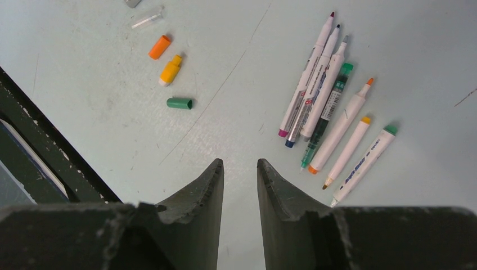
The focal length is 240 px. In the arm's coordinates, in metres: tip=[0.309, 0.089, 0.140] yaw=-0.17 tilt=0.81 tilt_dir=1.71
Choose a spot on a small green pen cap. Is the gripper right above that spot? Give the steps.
Small green pen cap: pixel (176, 102)
Going straight down, the gripper lands at: (276, 136)
Gap right in the picture ≈ -0.122 m
Gap up in the picture ≈ 0.040 m
Picture right, in the arm's axes = (cos(yaw), sin(yaw)) = (cos(-0.17), sin(-0.17)) = (0.986, -0.169)
Picture up, in the arm's axes = (-sin(yaw), cos(yaw)) = (0.169, 0.986)
Move = gap right × picture right + gap up × picture up = -0.122 × (0.986, -0.169) + 0.040 × (0.169, 0.986) = (-0.114, 0.060) m
New position = tip + move = (0.309, 0.089) + (-0.114, 0.060) = (0.195, 0.149) m
Length of the move = √((-0.114)² + 0.060²) = 0.129 m
Lined up (within 0.02 m)? 0.129 ≥ 0.02, so no
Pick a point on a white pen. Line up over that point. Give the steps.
White pen: pixel (313, 87)
Going straight down, the gripper lands at: (276, 136)
Gap right in the picture ≈ 0.040 m
Gap up in the picture ≈ 0.053 m
Picture right, in the arm's axes = (cos(yaw), sin(yaw)) = (cos(-0.17), sin(-0.17)) = (0.986, -0.169)
Picture up, in the arm's axes = (-sin(yaw), cos(yaw)) = (0.169, 0.986)
Move = gap right × picture right + gap up × picture up = 0.040 × (0.986, -0.169) + 0.053 × (0.169, 0.986) = (0.048, 0.045) m
New position = tip + move = (0.309, 0.089) + (0.048, 0.045) = (0.357, 0.134) m
Length of the move = √(0.048² + 0.045²) = 0.066 m
Lined up before the move (within 0.02 m)? 0.066 ≥ 0.02, so no
